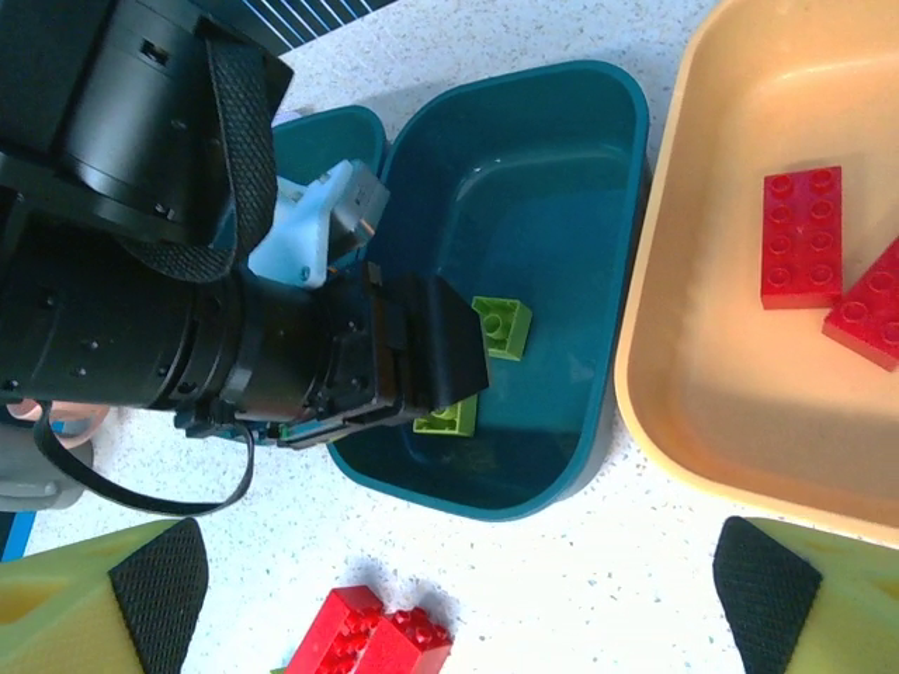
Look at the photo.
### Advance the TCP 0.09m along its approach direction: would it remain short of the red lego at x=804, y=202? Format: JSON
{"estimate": true}

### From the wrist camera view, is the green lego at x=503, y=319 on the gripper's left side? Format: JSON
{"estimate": false}

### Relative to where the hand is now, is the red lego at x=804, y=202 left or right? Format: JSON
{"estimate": "right"}

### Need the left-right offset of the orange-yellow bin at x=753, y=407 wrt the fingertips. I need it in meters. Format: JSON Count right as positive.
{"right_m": 0.141}

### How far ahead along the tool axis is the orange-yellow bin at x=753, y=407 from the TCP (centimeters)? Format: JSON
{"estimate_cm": 15.1}

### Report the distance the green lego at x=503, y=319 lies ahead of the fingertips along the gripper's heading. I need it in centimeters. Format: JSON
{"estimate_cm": 22.7}

